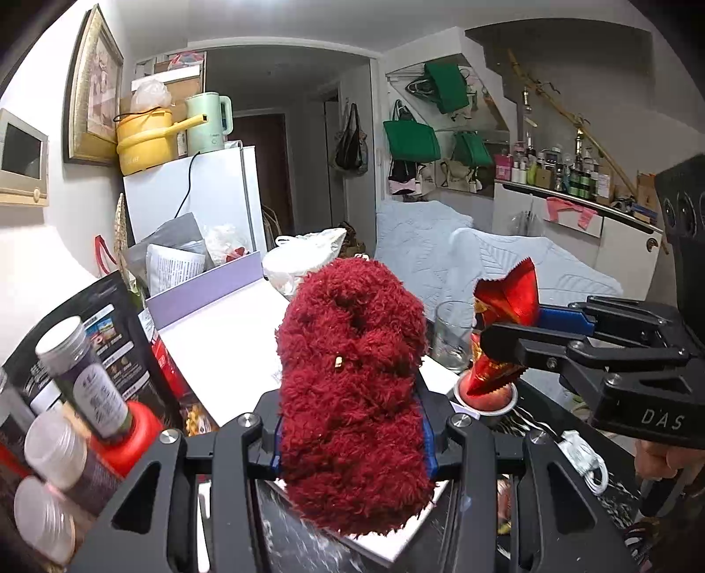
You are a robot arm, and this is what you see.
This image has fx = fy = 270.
More than 10 feet between the camera and pixel (x=473, y=208)? (yes/no)
no

Verify: pixel (x=517, y=179) has smaller depth from the camera than pixel (x=356, y=191). (yes/no)
yes

From the camera, how far is pixel (x=281, y=215)? Use feet. Just the number.
12.3

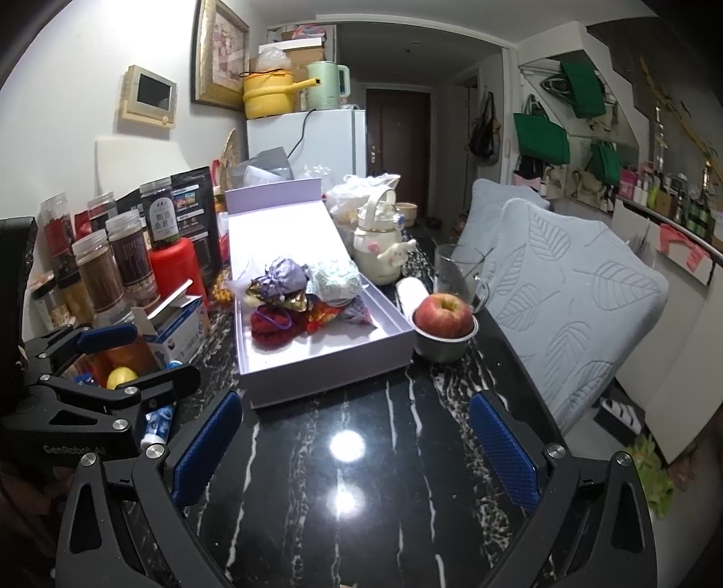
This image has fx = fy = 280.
More than 0.96 feet between the camera and pixel (x=133, y=187)? (yes/no)
yes

Verify: pixel (x=306, y=154) has smaller depth from the camera than pixel (x=593, y=351). (yes/no)
no

From the camera, how far is pixel (x=265, y=415)? Use feet. Just the number.
1.0

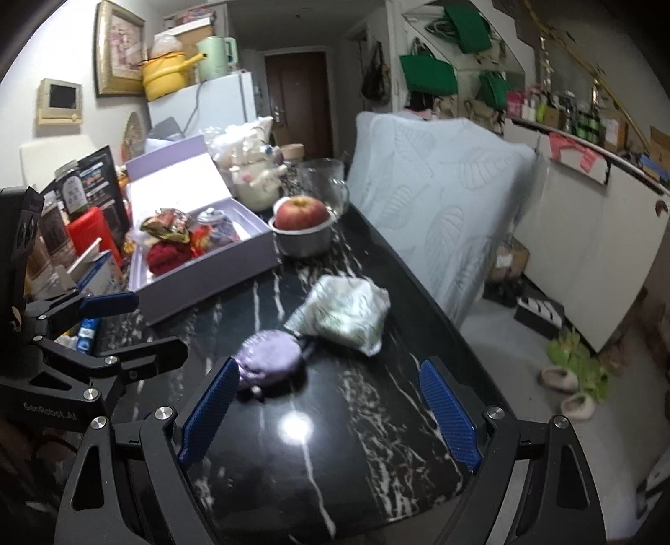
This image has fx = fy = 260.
More than 20 feet between the camera and pixel (x=286, y=107)? (yes/no)
no

Verify: pixel (x=293, y=456) has smaller depth from the camera than pixel (x=192, y=161). (yes/no)
yes

From the camera, how far is pixel (x=184, y=331)? Use feet. Just the number.
0.9

